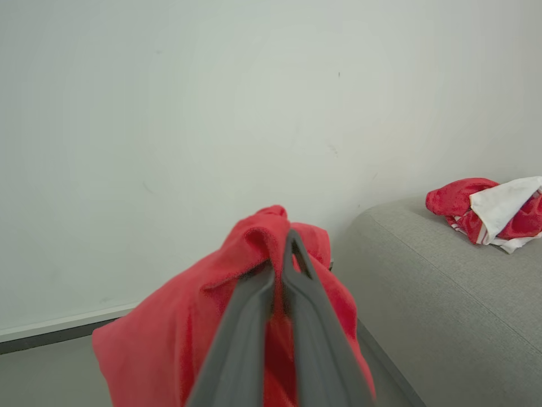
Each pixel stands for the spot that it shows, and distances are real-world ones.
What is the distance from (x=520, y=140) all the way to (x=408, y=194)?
519mm

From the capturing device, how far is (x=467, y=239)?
51.0cm

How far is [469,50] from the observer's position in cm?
70.6

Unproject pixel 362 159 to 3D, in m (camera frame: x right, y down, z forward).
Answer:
(0.245, -0.118, 0.739)

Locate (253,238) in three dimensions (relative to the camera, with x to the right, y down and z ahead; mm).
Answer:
(-6, 12, 91)

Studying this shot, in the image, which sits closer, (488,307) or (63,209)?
(488,307)

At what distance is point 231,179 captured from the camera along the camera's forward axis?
2.036 ft

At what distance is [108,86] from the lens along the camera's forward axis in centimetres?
46.0

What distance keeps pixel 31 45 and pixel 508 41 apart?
1.09 m

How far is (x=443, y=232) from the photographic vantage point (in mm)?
536

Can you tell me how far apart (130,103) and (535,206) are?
0.72 m

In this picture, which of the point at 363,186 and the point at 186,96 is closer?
the point at 186,96

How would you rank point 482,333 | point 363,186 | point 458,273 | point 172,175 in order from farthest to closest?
point 363,186
point 172,175
point 458,273
point 482,333

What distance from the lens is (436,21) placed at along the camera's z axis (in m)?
0.63

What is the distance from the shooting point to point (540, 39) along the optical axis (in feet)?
2.57

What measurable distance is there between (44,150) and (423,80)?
835 mm

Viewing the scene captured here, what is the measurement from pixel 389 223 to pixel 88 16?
0.65 metres

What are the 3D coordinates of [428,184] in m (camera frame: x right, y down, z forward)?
(0.512, -0.061, 0.890)

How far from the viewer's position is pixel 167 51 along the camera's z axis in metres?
0.47

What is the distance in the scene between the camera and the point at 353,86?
2.070ft

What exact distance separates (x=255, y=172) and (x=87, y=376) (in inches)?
22.75

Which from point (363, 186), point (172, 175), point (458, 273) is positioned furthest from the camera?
point (363, 186)

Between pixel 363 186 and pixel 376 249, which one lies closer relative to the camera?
pixel 376 249
